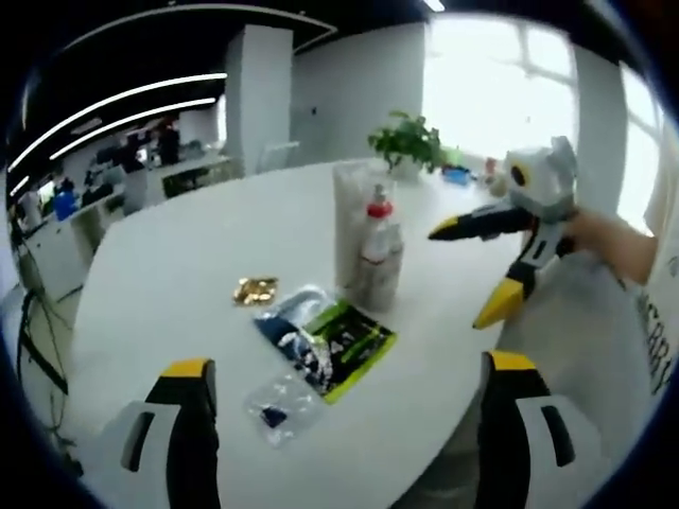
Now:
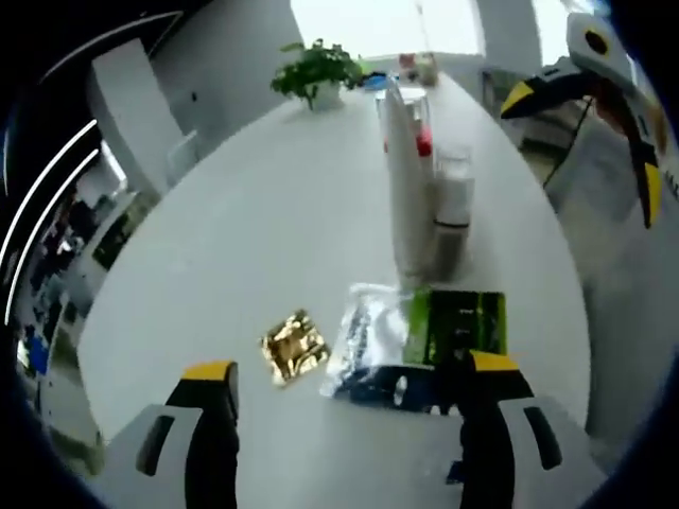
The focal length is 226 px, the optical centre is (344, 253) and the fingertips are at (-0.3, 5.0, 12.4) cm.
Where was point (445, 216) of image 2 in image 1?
[367, 253]
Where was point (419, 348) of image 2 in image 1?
[315, 327]
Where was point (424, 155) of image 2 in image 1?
[372, 216]
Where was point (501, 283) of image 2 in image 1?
[402, 329]
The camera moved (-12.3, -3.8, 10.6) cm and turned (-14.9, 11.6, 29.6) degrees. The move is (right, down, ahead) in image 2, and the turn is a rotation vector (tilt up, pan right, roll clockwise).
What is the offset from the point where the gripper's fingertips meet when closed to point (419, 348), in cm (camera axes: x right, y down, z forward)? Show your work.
Match in image 1: (315, 327)
Lens distortion: too large to triangulate
Depth by eye ≈ 17.5 cm
Right of the camera ≈ 6.4 cm
Down from the camera ≈ 8.1 cm
From the fingertips = (right, down, depth) − fingertips = (6.4, 8.1, 17.5) − (-0.3, 5.0, 12.4) = (6.7, 3.1, 5.1) cm
Between the fingers? no
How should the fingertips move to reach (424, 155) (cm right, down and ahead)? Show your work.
Match in image 1: (372, 216)
Lens distortion: too large to triangulate
Depth by eye ≈ 15.1 cm
Right of the camera ≈ 6.0 cm
Down from the camera ≈ -7.4 cm
From the fingertips = (right, down, depth) − fingertips = (6.0, -7.4, 15.1) − (-0.3, 5.0, 12.4) = (6.3, -12.4, 2.7) cm
Between the fingers? no
